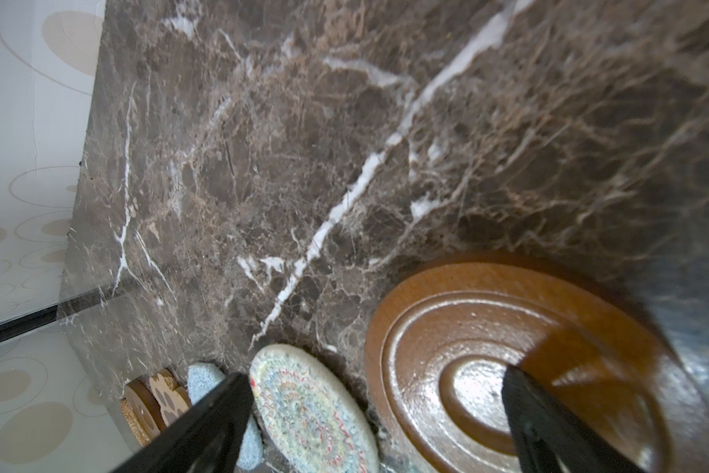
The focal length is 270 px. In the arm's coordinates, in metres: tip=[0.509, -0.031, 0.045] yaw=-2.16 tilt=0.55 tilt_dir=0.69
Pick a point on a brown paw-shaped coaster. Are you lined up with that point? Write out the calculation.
Brown paw-shaped coaster: at (171, 395)
Spot straight below the gripper: (397, 352)
Offset right in the picture ~ -0.281 m
Offset up in the picture ~ -0.181 m
Picture right, in the arm's axes = (cos(yaw), sin(yaw)) = (cos(-2.16), sin(-2.16)) = (-0.556, -0.831)
Picture up, in the arm's axes = (-sin(yaw), cos(yaw)) = (0.831, -0.556)
Move = offset right * picture right + offset up * picture up = -0.281 * (-0.556, -0.831) + (-0.181) * (0.831, -0.556) = (0.006, 0.334) m
Goal = tip + move = (0.509, -0.031) + (0.006, 0.334) = (0.515, 0.303) m
Length of the move = sqrt(0.006**2 + 0.334**2) = 0.334 m
Lined up (within 0.02 m)? 0.334 >= 0.02, so no
